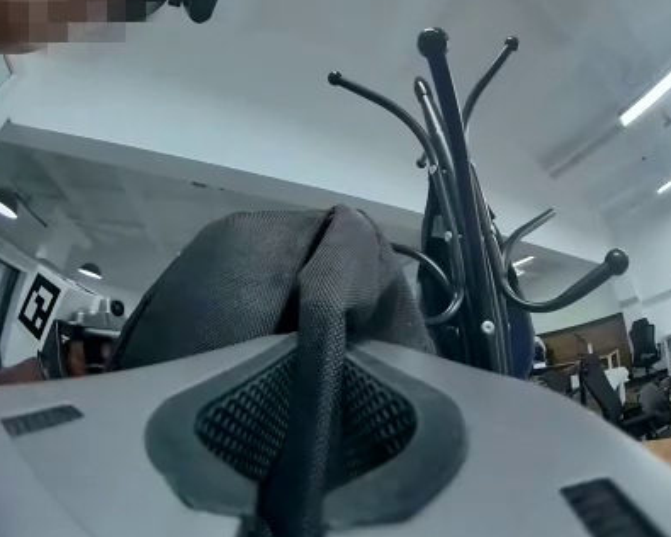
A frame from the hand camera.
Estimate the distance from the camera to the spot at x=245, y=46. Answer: Its depth is about 1.38 metres.
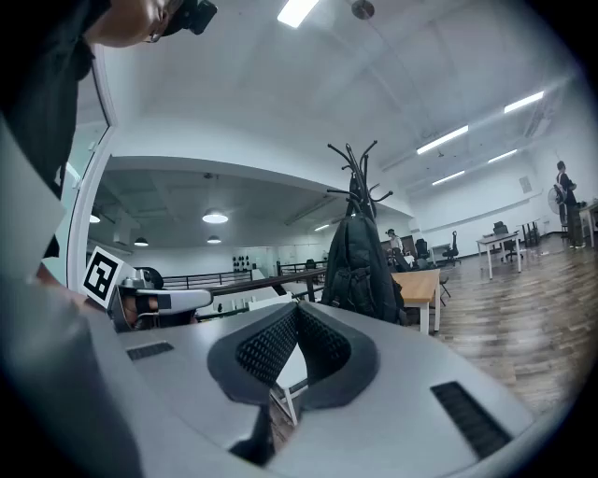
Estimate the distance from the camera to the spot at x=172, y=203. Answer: Its depth is about 2.94 metres.
